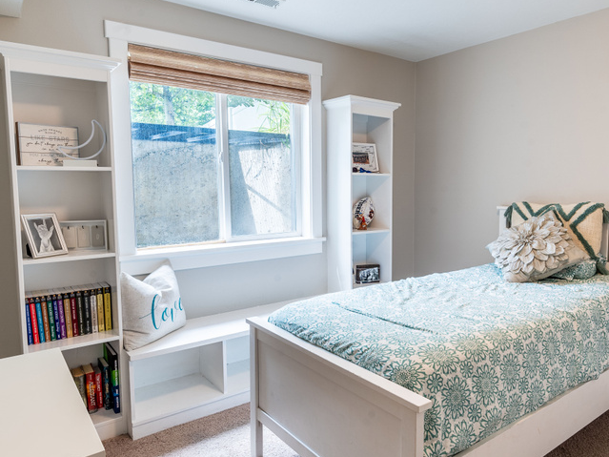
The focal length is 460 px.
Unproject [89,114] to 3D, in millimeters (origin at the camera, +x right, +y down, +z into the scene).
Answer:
(-1129, -608, 2639)

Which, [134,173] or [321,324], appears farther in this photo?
[134,173]

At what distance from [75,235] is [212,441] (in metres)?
1.27

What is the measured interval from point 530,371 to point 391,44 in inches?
106

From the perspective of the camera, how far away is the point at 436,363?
1466 millimetres

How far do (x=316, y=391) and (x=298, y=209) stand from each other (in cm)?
185

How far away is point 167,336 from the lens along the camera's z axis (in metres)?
2.73

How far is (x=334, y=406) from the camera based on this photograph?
172 cm

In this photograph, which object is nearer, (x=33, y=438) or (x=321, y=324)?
(x=33, y=438)

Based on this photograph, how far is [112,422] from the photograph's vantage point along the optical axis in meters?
2.57

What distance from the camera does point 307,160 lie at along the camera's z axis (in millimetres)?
3442

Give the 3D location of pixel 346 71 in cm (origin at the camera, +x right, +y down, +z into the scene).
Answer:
(34, -123, 359)

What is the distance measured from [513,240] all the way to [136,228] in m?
2.25

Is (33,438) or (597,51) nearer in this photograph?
(33,438)

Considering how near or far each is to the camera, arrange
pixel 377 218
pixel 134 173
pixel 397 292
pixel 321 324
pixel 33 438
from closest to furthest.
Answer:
pixel 33 438, pixel 321 324, pixel 397 292, pixel 134 173, pixel 377 218

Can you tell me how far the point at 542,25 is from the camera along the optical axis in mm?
2929

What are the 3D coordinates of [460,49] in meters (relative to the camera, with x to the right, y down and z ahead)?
(1.25, -1.43, 3.53)

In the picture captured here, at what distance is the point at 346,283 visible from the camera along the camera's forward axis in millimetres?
3434

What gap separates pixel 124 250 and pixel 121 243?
0.04m

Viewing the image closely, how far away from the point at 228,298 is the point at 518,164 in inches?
88.7

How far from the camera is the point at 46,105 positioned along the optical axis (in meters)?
2.54

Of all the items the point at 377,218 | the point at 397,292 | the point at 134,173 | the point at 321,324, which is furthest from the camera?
the point at 377,218

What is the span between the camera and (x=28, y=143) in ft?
7.78
